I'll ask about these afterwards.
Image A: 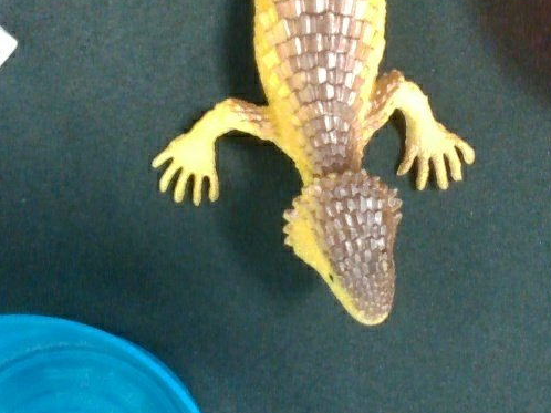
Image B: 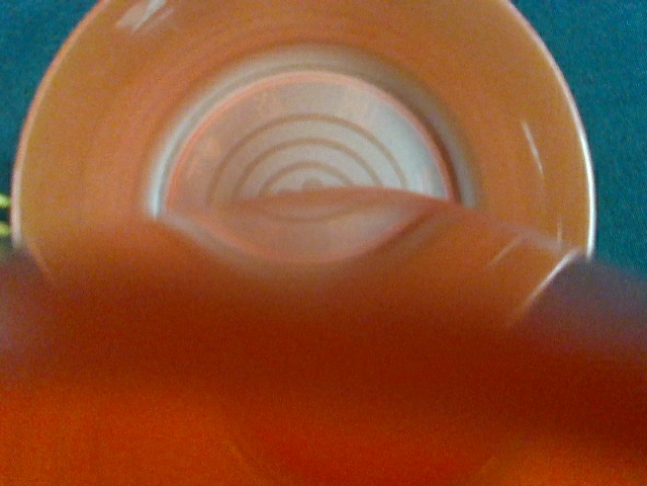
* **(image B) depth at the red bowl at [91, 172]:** 15 centimetres.
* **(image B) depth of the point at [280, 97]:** 17 centimetres.
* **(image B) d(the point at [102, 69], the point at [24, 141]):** 3 centimetres.
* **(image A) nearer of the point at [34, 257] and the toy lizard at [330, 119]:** The toy lizard at [330, 119].
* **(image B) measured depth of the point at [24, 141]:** 13 centimetres.
